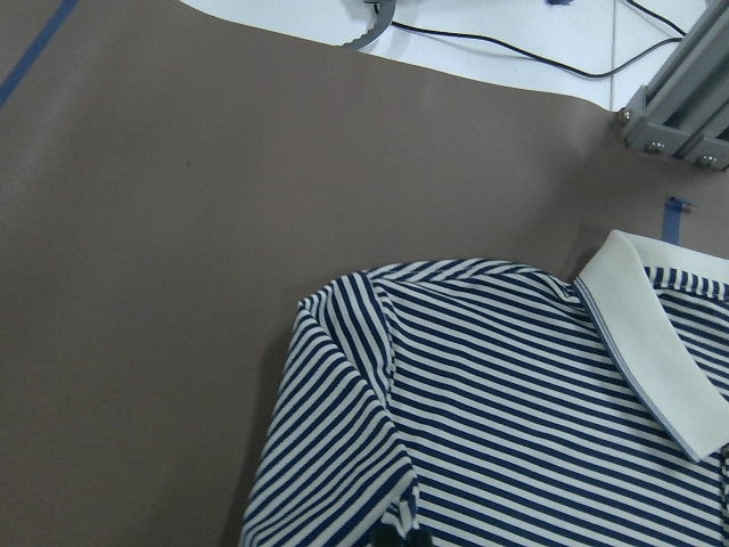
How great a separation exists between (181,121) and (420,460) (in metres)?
0.232

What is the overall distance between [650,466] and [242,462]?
191 millimetres

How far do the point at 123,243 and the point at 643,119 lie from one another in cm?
30.2

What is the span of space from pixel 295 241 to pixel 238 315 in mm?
51

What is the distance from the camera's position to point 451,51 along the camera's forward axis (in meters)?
0.506

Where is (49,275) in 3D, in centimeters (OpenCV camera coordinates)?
(-15.9, -0.1, 26.6)

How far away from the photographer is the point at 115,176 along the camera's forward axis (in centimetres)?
29.3

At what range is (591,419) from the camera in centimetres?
25.8

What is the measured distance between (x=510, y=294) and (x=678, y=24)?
1.519 feet

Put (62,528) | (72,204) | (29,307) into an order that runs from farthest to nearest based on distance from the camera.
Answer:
1. (72,204)
2. (29,307)
3. (62,528)

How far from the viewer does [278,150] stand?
1.016 ft

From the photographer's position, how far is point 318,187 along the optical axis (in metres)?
0.301

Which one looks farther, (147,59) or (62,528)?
(147,59)

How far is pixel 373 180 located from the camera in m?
0.307

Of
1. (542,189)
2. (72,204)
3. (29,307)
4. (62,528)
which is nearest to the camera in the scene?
(62,528)

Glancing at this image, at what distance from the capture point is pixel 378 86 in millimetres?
337

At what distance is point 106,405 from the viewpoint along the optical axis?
0.242m

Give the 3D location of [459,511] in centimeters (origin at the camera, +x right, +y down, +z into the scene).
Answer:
(4.1, 10.2, 23.1)

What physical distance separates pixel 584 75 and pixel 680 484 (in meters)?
0.395

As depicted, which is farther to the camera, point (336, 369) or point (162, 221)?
point (162, 221)

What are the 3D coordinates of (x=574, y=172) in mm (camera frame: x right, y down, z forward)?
(127, -63, 321)

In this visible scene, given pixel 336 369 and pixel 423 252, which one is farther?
pixel 423 252

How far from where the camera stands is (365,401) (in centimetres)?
21.6
